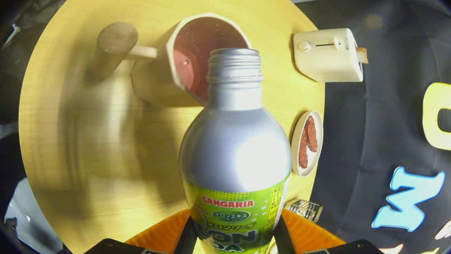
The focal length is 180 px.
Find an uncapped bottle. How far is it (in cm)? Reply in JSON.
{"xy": [234, 154], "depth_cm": 7.9}
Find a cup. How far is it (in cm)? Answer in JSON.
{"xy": [188, 62], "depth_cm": 21.3}
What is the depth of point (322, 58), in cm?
35.0
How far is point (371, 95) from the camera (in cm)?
55.7
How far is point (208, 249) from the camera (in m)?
0.118
